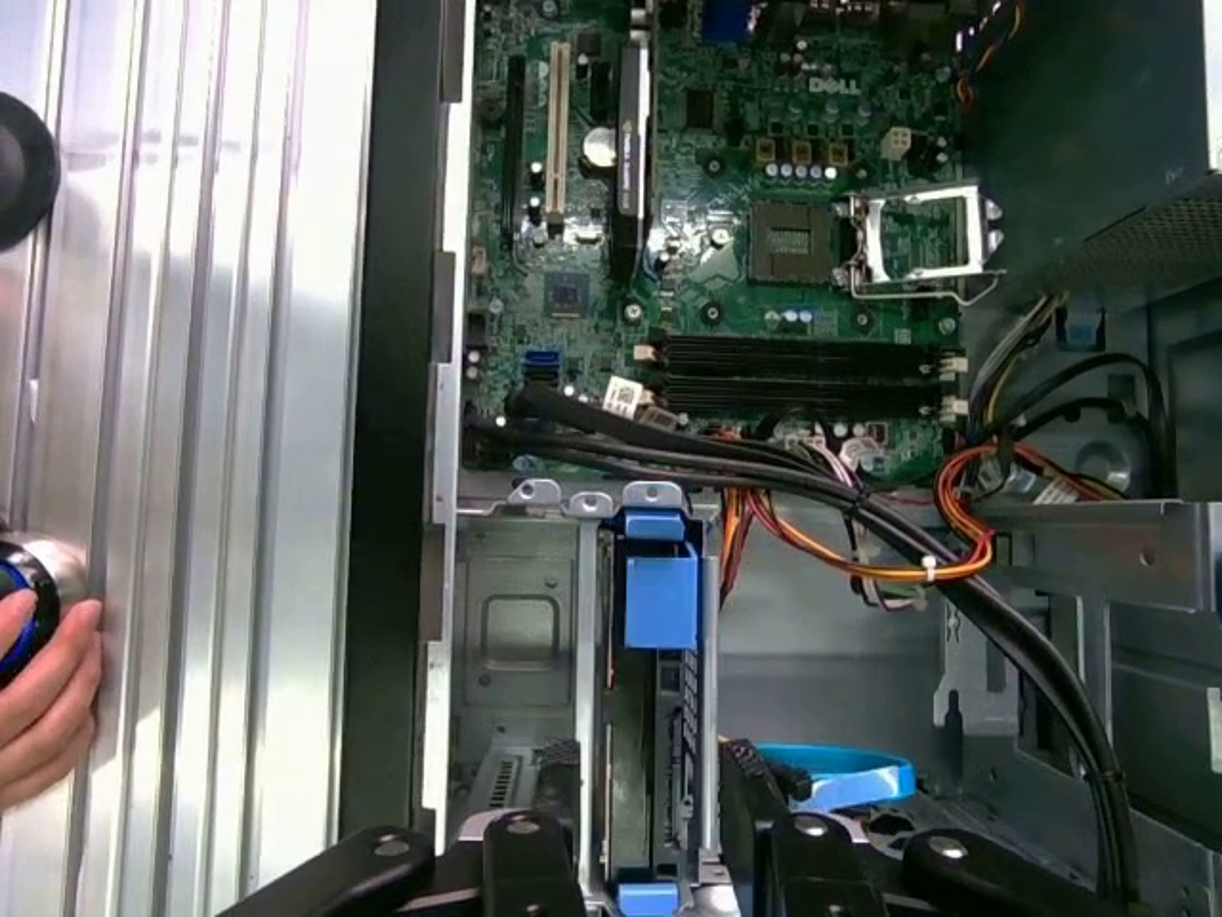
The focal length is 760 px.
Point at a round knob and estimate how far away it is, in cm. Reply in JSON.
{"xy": [31, 180], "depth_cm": 37.0}
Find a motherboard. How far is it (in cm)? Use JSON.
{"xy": [676, 151], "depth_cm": 37.6}
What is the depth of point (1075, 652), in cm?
28.3
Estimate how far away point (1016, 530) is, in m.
0.325
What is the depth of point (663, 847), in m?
0.218
